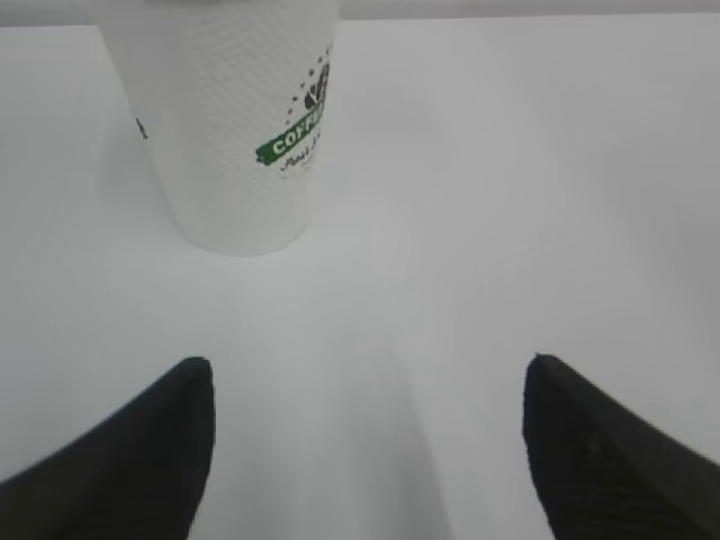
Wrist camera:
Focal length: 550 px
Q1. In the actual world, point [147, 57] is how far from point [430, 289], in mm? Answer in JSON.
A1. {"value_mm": 133}

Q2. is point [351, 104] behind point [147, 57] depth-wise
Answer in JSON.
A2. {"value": true}

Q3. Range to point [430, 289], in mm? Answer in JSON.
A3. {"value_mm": 228}

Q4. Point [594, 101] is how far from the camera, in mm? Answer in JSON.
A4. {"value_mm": 335}

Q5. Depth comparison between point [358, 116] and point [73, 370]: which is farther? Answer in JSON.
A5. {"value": "point [358, 116]"}

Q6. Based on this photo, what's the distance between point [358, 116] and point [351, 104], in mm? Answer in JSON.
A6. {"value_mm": 13}

